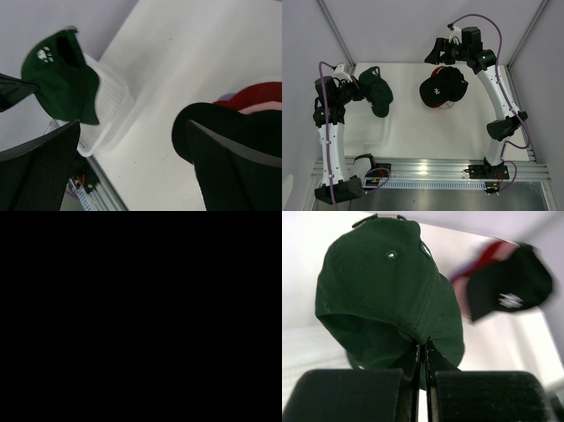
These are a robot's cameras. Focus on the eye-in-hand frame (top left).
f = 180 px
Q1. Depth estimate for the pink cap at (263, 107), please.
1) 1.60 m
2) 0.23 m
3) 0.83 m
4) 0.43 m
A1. 2

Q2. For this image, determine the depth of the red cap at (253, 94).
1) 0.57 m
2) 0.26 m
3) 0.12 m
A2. 2

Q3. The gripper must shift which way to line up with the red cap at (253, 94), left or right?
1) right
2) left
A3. 1

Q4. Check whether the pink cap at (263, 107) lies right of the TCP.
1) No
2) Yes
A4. 2

